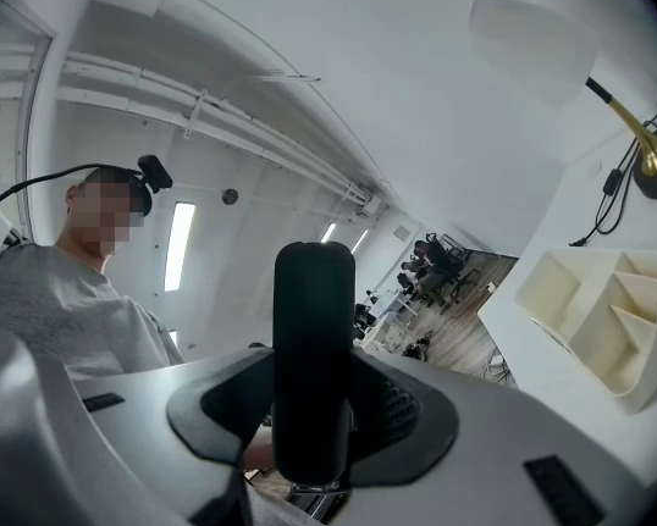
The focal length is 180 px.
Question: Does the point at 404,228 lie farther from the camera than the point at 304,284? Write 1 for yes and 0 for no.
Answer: 1

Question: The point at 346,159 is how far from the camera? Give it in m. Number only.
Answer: 3.25

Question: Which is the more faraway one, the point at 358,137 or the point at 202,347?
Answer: point at 202,347

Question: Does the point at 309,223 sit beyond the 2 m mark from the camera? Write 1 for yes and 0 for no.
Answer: 1

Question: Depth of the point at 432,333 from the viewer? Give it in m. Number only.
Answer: 2.74

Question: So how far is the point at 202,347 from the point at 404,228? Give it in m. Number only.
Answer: 5.97

